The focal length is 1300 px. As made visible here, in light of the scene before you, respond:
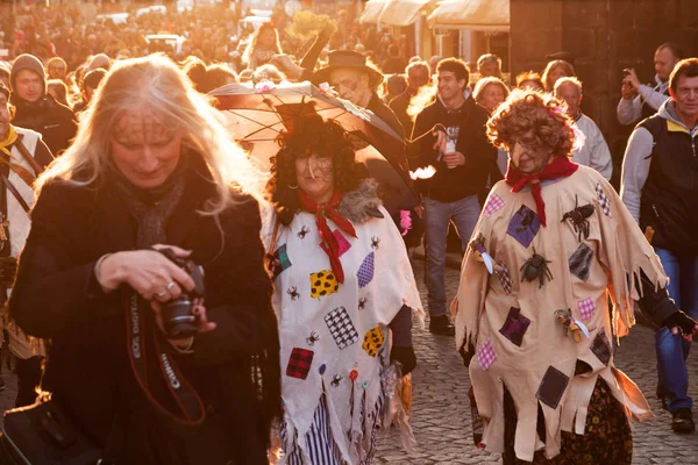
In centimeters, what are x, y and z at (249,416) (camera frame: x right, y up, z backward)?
(-25, -47, -333)

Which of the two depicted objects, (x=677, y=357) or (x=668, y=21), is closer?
(x=677, y=357)

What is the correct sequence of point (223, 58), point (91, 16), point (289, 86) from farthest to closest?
point (91, 16)
point (223, 58)
point (289, 86)

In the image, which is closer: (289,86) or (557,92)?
(289,86)

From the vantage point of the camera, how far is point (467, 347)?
573 centimetres

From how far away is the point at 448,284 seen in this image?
12.3 metres

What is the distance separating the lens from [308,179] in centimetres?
567

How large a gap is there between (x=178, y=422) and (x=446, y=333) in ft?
22.8

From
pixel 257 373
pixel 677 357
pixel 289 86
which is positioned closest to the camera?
pixel 257 373

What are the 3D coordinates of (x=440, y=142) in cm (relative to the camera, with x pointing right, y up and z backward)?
(57, 56, -816)

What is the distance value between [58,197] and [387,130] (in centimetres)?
278

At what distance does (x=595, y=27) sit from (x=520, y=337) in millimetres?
9861

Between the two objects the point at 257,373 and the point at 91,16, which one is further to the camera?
the point at 91,16

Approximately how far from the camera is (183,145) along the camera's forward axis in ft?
11.1

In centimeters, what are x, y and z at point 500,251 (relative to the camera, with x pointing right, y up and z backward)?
(64, -8, -552)

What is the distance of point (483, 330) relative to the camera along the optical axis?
5.62 metres

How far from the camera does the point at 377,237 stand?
19.0 feet

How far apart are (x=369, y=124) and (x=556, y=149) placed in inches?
36.8

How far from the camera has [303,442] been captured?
5.45m

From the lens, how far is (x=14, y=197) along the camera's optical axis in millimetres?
7383

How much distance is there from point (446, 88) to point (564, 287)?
5081 mm

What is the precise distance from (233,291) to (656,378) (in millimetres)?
5442

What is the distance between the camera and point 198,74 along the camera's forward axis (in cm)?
1012
